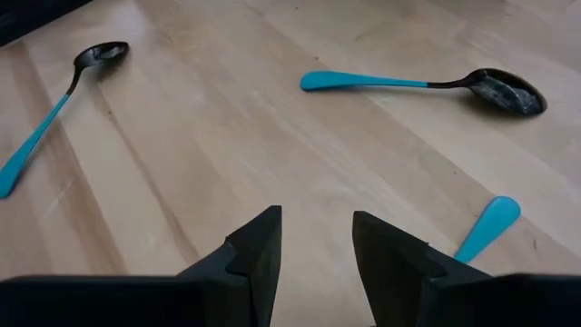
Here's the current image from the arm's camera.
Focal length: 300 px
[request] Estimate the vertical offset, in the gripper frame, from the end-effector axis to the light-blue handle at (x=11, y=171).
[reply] In the gripper's own frame, the vertical correction needed to align with the light-blue handle at (x=11, y=171) is 4 centimeters down.
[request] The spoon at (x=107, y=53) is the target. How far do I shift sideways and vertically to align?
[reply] Shift 21 centimeters to the left and 6 centimeters up.
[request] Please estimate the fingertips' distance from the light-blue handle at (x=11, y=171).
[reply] The fingertips are 30 centimeters from the light-blue handle at (x=11, y=171).
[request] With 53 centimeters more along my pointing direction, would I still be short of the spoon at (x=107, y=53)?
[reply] No
